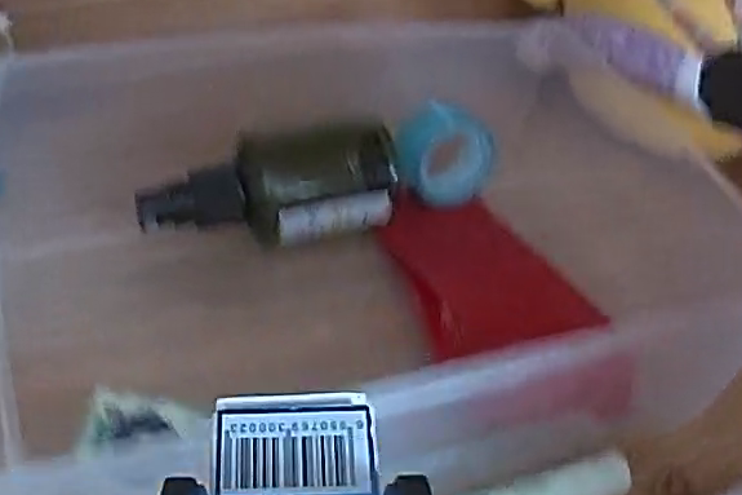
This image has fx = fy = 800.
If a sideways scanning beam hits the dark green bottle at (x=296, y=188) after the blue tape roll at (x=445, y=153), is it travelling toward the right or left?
left
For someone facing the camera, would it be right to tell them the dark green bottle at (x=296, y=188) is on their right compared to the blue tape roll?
yes
